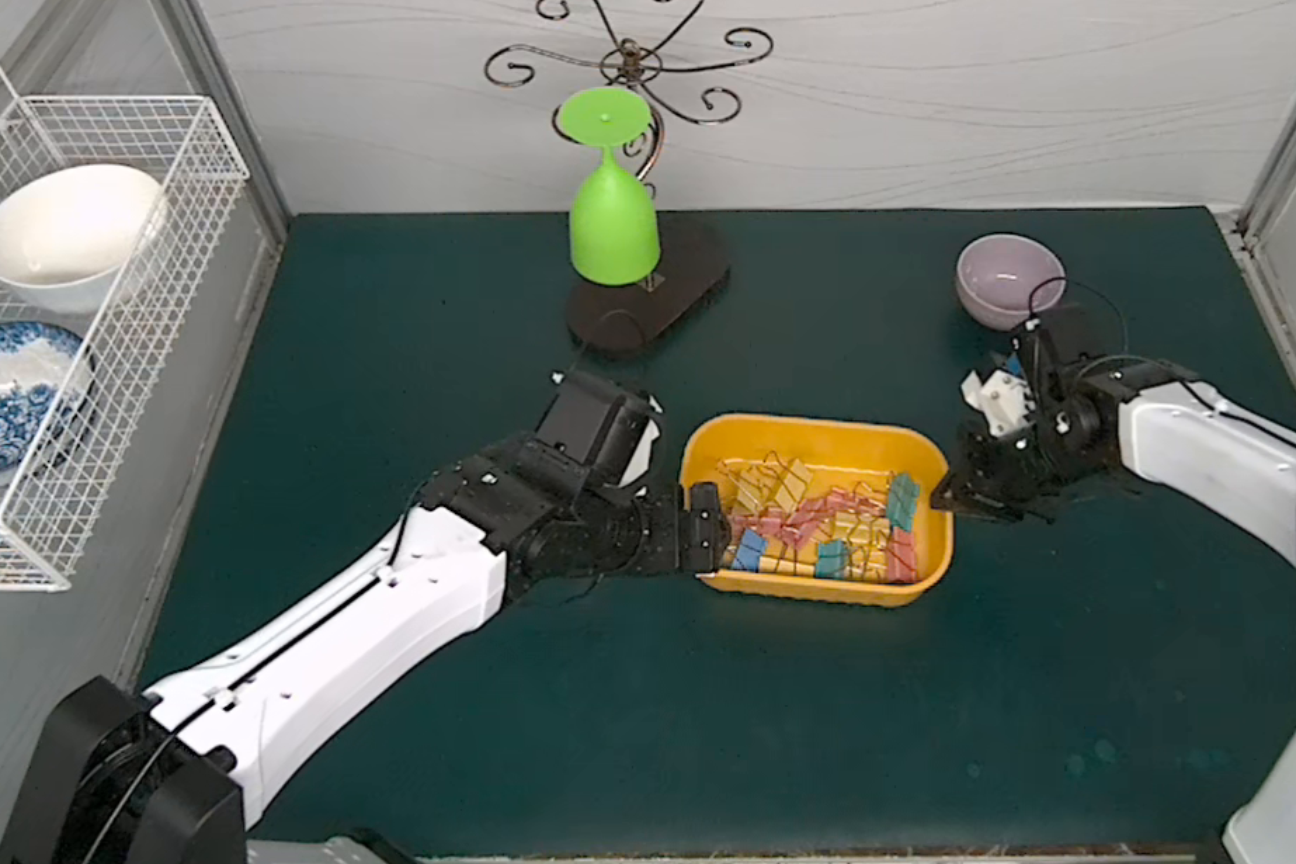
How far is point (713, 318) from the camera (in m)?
1.162
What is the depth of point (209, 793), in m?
0.411
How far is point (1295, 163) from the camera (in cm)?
118.5
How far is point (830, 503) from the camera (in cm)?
96.9
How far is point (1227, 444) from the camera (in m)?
0.607
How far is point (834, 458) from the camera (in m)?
1.004
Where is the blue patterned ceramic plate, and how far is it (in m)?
(0, 399), 0.666 m
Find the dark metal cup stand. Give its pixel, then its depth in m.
(695, 266), 1.183 m
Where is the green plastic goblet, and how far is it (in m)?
(615, 215), 0.914 m
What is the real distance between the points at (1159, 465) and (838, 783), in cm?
37.7
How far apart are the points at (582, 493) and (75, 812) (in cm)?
29.6
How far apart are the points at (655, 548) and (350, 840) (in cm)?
26.8
